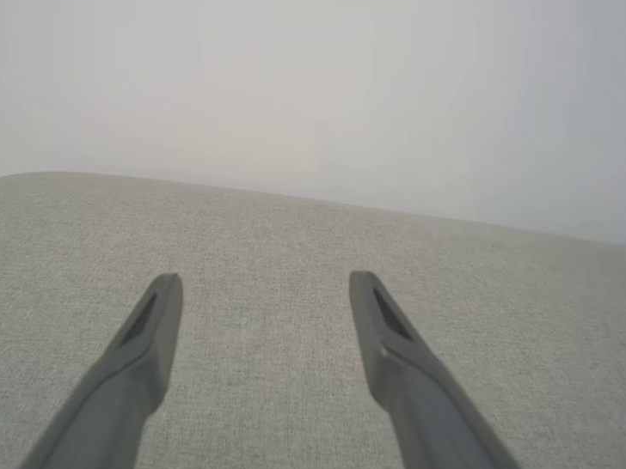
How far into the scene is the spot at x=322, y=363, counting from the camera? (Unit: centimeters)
27.4 cm
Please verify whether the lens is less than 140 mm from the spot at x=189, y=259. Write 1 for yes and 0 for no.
0
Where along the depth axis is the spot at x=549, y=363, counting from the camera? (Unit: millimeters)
315 mm
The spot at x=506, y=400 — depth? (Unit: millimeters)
279 mm
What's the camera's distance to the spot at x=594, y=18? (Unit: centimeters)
60.0 cm
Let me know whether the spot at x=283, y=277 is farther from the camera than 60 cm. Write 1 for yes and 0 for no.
0
